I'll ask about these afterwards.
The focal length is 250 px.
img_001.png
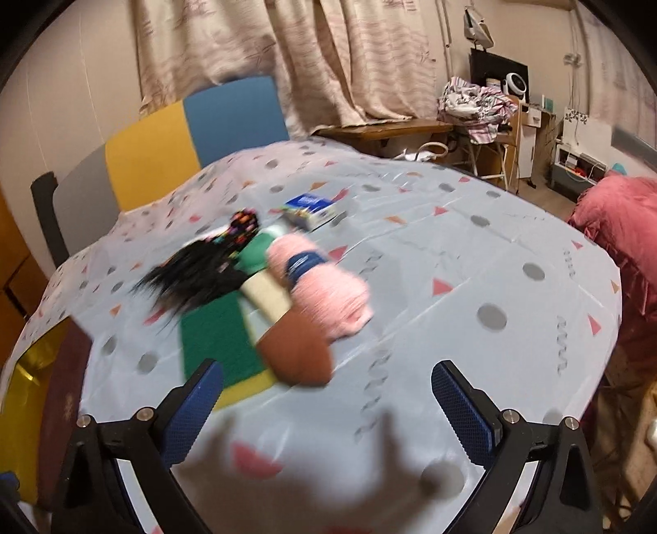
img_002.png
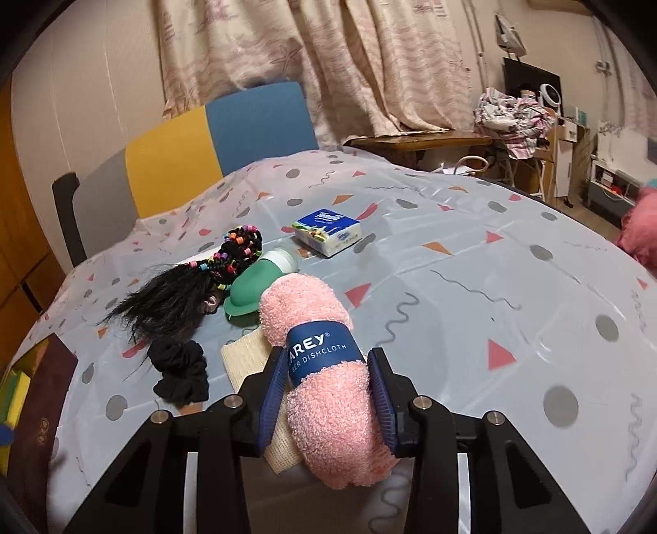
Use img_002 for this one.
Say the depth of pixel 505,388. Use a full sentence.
Seen from the camera, pixel 505,388 lies at a depth of 12.0 cm.
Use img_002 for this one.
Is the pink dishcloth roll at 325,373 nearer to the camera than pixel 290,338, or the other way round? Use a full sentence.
Weighing pixel 290,338 against the pink dishcloth roll at 325,373 for camera distance, the nearer is the pink dishcloth roll at 325,373.
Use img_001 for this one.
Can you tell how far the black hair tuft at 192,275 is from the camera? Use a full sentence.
The black hair tuft at 192,275 has a depth from the camera of 25.7 cm.
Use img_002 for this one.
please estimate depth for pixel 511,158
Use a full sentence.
Relative to the camera, pixel 511,158 sits at a depth of 100.9 cm.
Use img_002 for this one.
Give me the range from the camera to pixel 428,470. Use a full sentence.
The range from the camera to pixel 428,470 is 4.8 cm.
